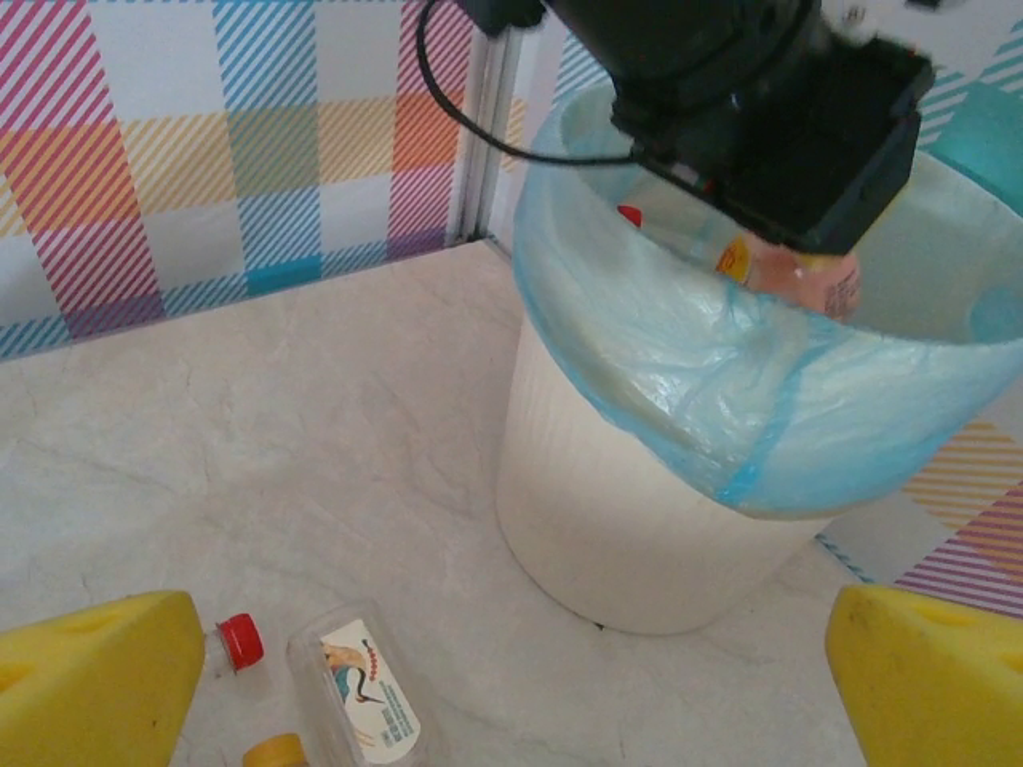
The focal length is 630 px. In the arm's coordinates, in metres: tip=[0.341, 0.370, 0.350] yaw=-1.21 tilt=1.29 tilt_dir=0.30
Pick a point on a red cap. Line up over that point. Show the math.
Red cap: pixel (240, 631)
Where the gripper would land: below the picture
Offset right in the picture ~ -0.101 m
Offset up in the picture ~ 0.125 m
Picture right, in the arm's axes = (cos(yaw), sin(yaw)) = (cos(-1.21), sin(-1.21)) = (0.353, -0.936)
Picture up, in the arm's axes = (-sin(yaw), cos(yaw)) = (0.936, 0.353)
Move = offset right * picture right + offset up * picture up = -0.101 * (0.353, -0.936) + 0.125 * (0.936, 0.353) = (0.081, 0.139) m
New position = tip + move = (0.341, 0.370) + (0.081, 0.139) = (0.422, 0.509) m
Length of the move = sqrt(0.081**2 + 0.139**2) = 0.161 m
Lined up to begin with (within 0.02 m)? 0.161 >= 0.02, so no
